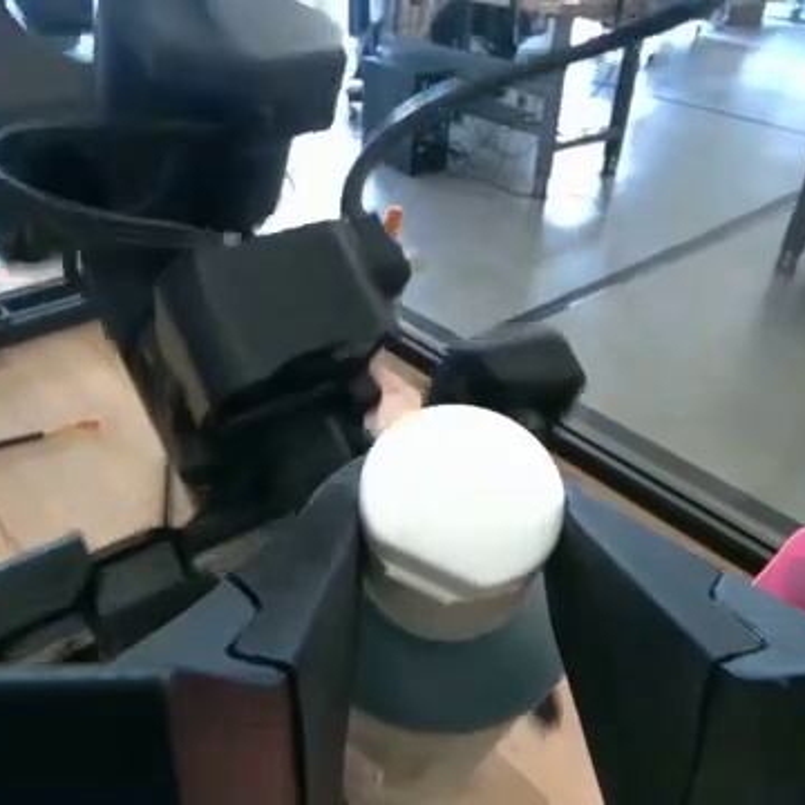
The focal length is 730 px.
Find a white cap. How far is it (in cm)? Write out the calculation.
Location: (459, 488)
Opposite edges: (462, 405), (462, 638)
Span in the image = 638 - 405 = 233 px
Actual span ≈ 3.1 cm
Depth = focal length * actual span / span in the image = 730 * 3.1 / 233 = 9.7 cm
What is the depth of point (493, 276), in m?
2.76
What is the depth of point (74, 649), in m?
0.17
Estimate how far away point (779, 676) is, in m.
0.05
